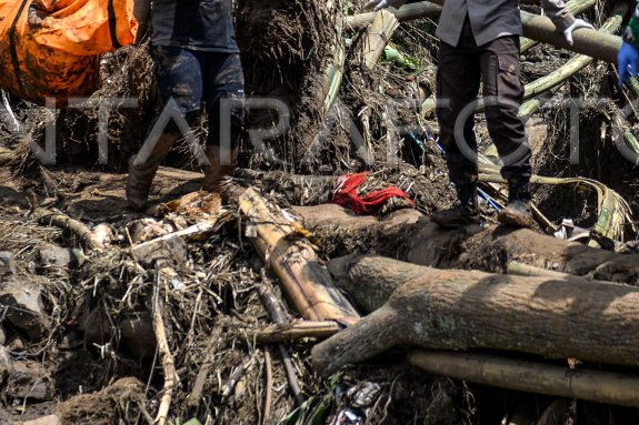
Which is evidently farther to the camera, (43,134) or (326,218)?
(43,134)

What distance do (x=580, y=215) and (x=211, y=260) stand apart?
3.35 m

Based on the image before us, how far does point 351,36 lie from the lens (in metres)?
9.46

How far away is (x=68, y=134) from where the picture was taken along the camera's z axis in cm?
932

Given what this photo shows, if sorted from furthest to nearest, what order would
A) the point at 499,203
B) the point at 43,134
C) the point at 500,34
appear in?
the point at 43,134 > the point at 499,203 > the point at 500,34

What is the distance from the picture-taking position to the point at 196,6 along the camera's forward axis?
7.59m

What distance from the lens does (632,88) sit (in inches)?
403

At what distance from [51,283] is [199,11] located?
6.28 feet

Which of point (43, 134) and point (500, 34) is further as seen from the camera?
point (43, 134)

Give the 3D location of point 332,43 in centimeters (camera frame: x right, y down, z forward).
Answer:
(10, -121, 898)

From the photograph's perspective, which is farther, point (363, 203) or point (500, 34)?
point (363, 203)

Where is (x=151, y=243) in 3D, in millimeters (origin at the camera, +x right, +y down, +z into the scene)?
(-1002, 185, 7535)

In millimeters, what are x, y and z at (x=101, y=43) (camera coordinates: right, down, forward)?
(-1435, -1111, 8230)

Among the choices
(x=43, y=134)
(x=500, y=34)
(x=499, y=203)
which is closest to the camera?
(x=500, y=34)

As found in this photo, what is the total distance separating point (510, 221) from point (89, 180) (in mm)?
3633

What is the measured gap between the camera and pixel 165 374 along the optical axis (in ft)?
22.7

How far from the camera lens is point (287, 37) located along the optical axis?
28.0 feet

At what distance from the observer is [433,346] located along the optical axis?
5.95 metres

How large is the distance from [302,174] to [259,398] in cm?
235

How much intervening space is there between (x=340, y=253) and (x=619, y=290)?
2.35 metres

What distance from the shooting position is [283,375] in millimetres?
6640

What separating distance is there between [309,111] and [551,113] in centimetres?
300

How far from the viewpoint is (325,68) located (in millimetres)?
8909
